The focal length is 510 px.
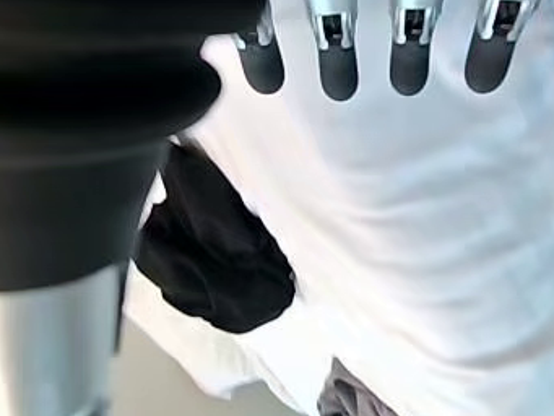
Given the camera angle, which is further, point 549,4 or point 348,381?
point 348,381

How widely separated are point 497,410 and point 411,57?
14.45 inches

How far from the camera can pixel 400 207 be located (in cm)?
38.1

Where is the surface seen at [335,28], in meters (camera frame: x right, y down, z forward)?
(0.018, -0.055, 0.154)

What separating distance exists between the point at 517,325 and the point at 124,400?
1.545 meters

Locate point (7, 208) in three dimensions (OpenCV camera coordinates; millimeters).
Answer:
(-30, 0, 61)

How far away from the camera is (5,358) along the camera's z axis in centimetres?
7.2

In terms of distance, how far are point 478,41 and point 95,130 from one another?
12.4 centimetres

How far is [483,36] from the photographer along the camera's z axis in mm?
140

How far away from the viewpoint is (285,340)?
103.7 cm

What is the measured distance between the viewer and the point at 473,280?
395mm

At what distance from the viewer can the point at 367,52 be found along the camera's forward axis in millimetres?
355

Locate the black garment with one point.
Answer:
(216,249)

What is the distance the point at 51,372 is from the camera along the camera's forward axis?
0.247 feet

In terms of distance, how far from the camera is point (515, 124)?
1.257 ft

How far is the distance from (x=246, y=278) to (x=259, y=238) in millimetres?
51

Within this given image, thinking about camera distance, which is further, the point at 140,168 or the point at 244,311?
the point at 244,311

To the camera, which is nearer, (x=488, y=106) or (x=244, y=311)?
(x=488, y=106)
